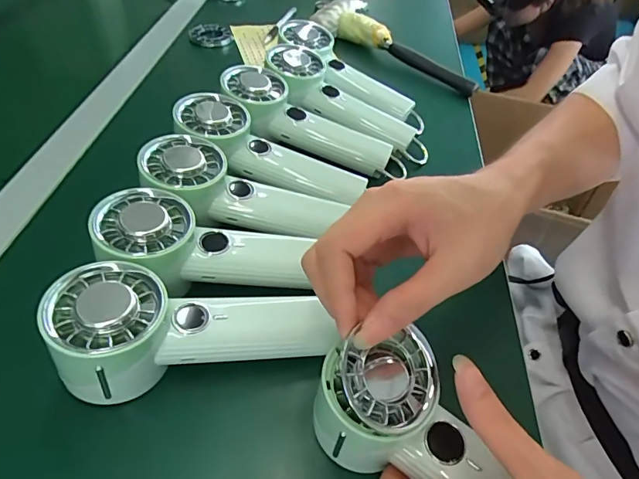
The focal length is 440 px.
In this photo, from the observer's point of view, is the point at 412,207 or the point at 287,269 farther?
the point at 287,269

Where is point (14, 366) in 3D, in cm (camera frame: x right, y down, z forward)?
(-19.8, 8.3, 30.1)

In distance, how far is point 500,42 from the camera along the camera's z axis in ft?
4.926

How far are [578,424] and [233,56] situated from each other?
58.7 cm

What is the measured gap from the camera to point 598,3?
1.289m

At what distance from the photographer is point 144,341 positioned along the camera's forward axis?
9.80 inches

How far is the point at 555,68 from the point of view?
1.351m

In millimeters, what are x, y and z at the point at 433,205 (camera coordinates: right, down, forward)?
(59, -17, 225)

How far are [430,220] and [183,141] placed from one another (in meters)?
0.223

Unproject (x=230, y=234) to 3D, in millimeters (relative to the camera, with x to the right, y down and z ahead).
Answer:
(-66, -4, 334)

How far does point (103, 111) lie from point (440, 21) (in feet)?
3.377

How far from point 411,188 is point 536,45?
142.8cm

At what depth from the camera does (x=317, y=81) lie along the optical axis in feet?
1.525

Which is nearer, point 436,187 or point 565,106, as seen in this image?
point 436,187

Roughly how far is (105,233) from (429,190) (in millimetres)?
206

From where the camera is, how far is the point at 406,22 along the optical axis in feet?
3.611

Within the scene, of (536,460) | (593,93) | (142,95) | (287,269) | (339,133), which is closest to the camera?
(536,460)

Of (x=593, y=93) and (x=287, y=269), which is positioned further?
(x=593, y=93)

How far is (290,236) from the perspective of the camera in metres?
0.350

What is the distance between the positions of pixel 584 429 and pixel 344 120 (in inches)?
14.34

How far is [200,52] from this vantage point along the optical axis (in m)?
0.596

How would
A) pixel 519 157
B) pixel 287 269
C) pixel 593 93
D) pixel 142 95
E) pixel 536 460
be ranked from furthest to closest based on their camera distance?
pixel 142 95 > pixel 593 93 > pixel 287 269 > pixel 519 157 > pixel 536 460

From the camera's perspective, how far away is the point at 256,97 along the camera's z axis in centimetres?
42.3
